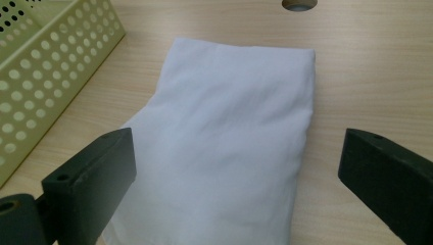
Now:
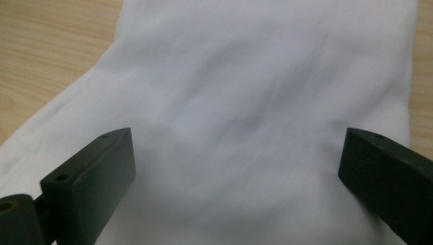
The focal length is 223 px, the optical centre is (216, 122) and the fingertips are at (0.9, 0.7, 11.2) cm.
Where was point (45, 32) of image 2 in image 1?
[119, 92]
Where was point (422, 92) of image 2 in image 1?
[330, 105]
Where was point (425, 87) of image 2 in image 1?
[333, 102]
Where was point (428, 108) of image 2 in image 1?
[333, 113]
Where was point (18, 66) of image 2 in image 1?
[105, 110]
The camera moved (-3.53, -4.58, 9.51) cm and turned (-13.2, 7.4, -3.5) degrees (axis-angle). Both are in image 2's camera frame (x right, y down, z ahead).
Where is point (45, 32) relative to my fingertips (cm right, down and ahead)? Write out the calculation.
In image 1: (119, 92)
Lens distortion: small
Without the rotation = (119, 92) rotated by (13.2, -7.4, 3.5) degrees = (78, 25)
Parallax in x = 78 - 45 = 33 px
Pixels from centre = 78 - 216 = -138 px
Depth = (focal length * move right - pixels from centre * move ahead) / parallax = (223 * (-3.53) - (-138) * 9.51) / 33 = (-787.19 - (-1312.38)) / 33 = 525.19 / 33 = 15.9 cm
Right of the camera ~ -12.3 cm
Down from the camera ~ -6.5 cm
Offset = (right, down, depth) - fingertips = (-12.3, -6.5, 15.9) - (0.9, 0.7, 11.2) = (-13.2, -7.2, 4.7) cm
Between the fingers? no
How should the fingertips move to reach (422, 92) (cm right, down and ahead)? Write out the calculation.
In image 1: (330, 105)
Lens distortion: small
Without the rotation = (330, 105) rotated by (13.2, -7.4, 3.5) degrees = (302, 60)
Parallax in x = 302 - 422 = -120 px
Pixels from centre = 302 - 216 = 86 px
Depth = (focal length * move right - pixels from centre * move ahead) / parallax = (223 * (-3.53) - 86 * 9.51) / (-120) = (-787.19 - 817.86) / (-120) = -1605.05 / (-120) = 13.4 cm
Right of the camera = (x - centre x) * depth / focal length = (422 - 216) * 13.4 / 223 = 12.4 cm
Down from the camera = (y - centre y) * depth / focal length = (92 - 122) * 13.4 / 223 = -1.8 cm
Offset = (right, down, depth) - fingertips = (12.4, -1.8, 13.4) - (0.9, 0.7, 11.2) = (11.5, -2.5, 2.2) cm
Between the fingers? no
